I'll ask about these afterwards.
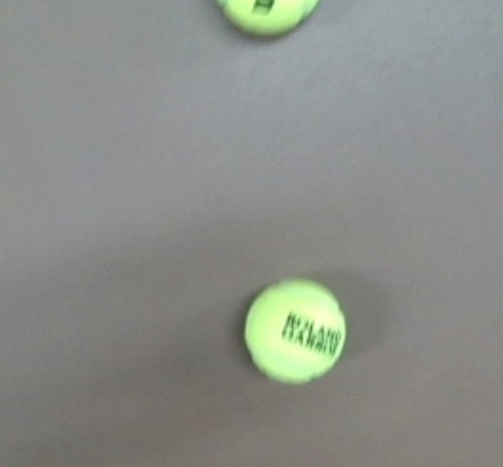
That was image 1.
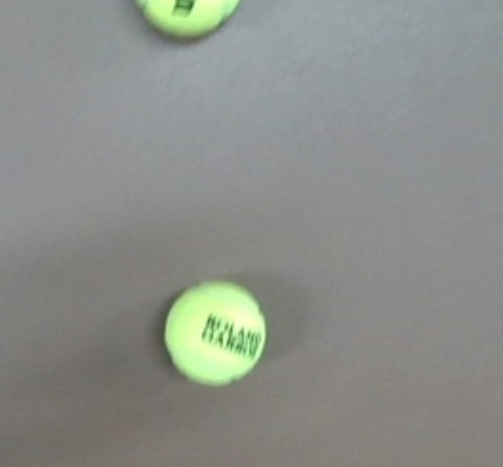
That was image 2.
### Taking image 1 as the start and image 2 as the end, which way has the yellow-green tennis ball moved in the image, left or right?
left

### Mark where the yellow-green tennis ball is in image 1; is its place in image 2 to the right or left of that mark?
left

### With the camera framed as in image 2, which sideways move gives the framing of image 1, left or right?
left

